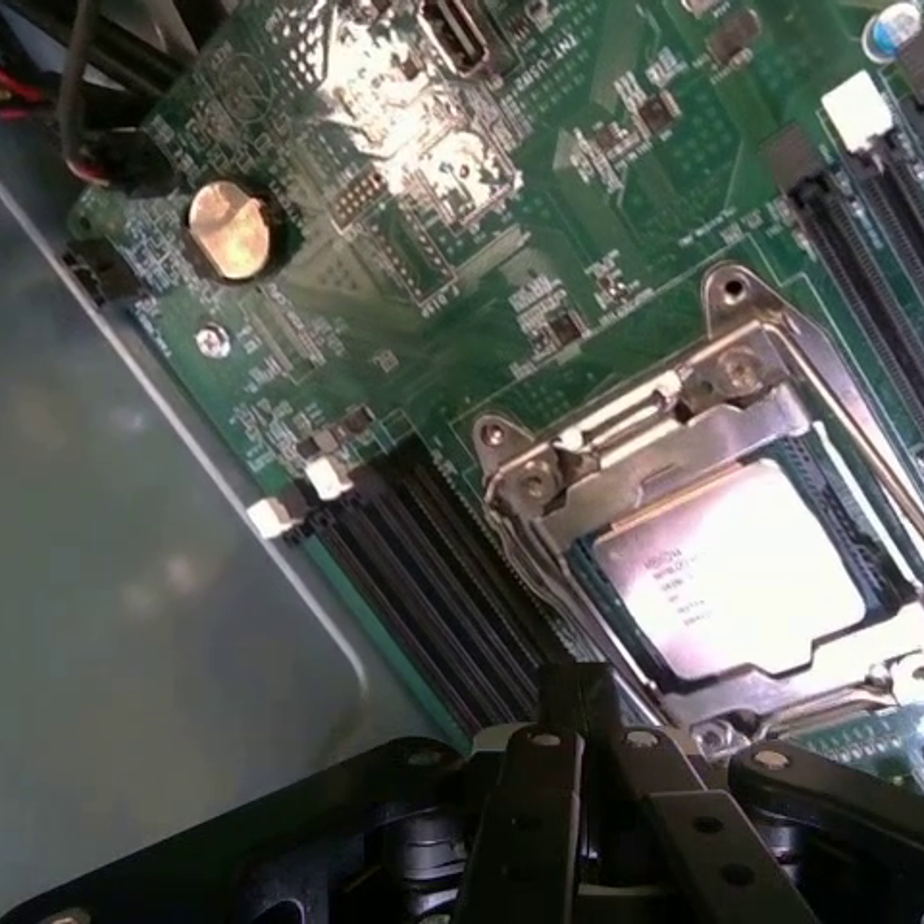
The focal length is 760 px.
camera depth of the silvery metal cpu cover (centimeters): 15.4
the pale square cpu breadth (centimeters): 4.2
